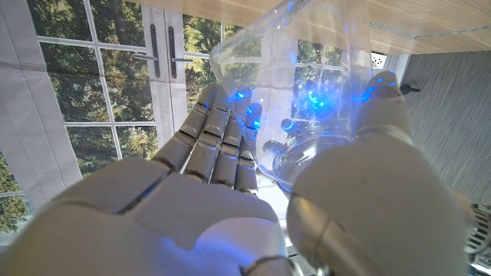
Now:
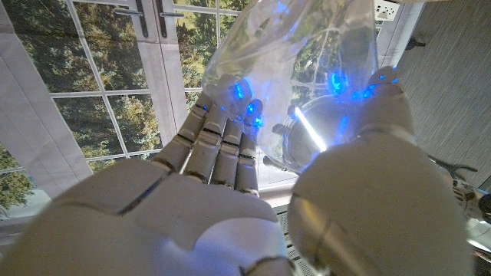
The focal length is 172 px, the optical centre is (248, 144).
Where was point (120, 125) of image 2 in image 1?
[123, 154]
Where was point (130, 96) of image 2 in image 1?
[136, 128]
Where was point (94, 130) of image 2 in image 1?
[98, 158]
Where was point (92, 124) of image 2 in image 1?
[97, 152]
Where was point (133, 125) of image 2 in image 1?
[135, 154]
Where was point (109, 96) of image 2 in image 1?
[117, 127]
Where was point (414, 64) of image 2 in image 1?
[411, 107]
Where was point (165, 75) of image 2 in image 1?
[171, 110]
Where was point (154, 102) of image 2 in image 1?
[158, 133]
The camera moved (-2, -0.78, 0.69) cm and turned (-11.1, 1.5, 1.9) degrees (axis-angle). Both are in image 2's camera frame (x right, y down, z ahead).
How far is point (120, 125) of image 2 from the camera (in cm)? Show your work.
Match in image 1: (123, 154)
Lens distortion: small
With the camera's turn undone = (123, 154) rotated by (11.1, -1.5, -1.9) degrees = (115, 125)
Disparity in x = 115 - 120 = -5 px, too small to triangulate
Depth by eye ≈ 53.2 cm
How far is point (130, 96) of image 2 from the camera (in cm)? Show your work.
Match in image 1: (136, 128)
Lens distortion: small
With the camera's turn undone = (136, 128) rotated by (11.1, -1.5, -1.9) degrees = (124, 97)
Disparity in x = 124 - 130 = -6 px, too small to triangulate
Depth by eye ≈ 50.2 cm
